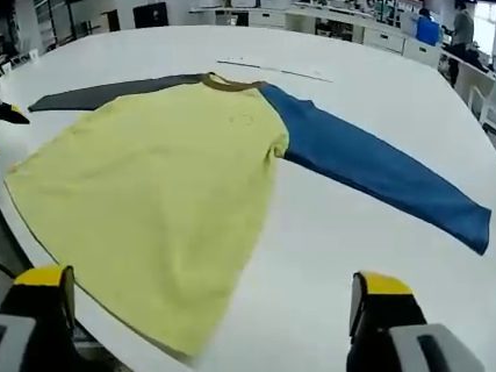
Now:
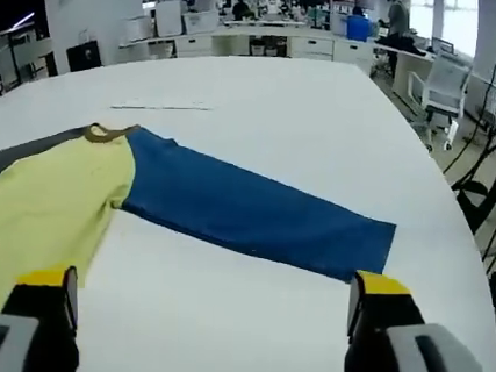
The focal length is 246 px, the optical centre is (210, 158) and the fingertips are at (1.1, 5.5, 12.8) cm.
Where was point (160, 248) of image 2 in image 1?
[334, 200]
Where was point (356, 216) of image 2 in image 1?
[465, 198]
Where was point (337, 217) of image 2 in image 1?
[453, 196]
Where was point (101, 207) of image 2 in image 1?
[267, 153]
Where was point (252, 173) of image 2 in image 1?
[387, 144]
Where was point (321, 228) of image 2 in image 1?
[446, 201]
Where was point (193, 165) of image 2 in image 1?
[339, 128]
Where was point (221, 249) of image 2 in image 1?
[386, 206]
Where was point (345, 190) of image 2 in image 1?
[451, 174]
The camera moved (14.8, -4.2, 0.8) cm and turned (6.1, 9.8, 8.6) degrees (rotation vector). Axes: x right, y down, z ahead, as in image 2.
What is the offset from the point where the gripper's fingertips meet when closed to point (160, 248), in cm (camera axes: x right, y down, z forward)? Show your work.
Same point in image 1: (334, 200)
Lens distortion: too large to triangulate
Depth by eye ≈ 23.1 cm
Right of the camera ≈ -4.9 cm
Down from the camera ≈ 9.0 cm
Offset = (right, down, depth) - fingertips = (-4.9, 9.0, 23.1) - (1.1, 5.5, 12.8) = (-6.0, 3.5, 10.3) cm
Between the fingers? no
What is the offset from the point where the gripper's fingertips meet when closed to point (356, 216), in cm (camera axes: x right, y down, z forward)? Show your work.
Same point in image 1: (465, 198)
Lens distortion: too large to triangulate
Depth by eye ≈ 23.2 cm
Right of the camera ≈ 16.2 cm
Down from the camera ≈ 6.5 cm
Offset = (right, down, depth) - fingertips = (16.2, 6.5, 23.2) - (1.1, 5.5, 12.8) = (15.1, 1.0, 10.4) cm
Between the fingers? no
